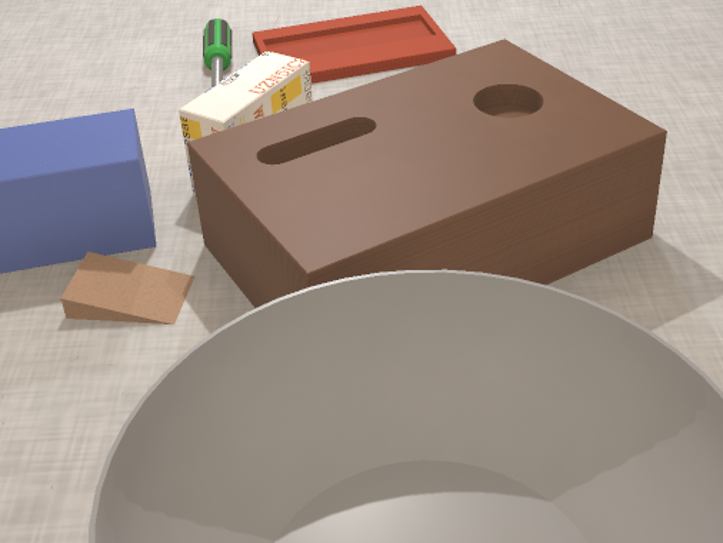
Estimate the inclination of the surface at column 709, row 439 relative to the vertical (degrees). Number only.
18

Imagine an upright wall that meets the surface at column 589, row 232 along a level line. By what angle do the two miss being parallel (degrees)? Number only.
0

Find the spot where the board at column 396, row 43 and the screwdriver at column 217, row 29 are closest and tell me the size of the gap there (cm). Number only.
1.6

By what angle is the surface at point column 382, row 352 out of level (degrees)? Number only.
57

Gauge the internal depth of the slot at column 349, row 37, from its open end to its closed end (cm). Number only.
0.5

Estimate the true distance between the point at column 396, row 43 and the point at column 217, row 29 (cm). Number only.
14.1

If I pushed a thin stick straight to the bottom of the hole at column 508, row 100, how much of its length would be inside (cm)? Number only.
1.5

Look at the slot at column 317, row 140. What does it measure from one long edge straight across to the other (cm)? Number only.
2.1

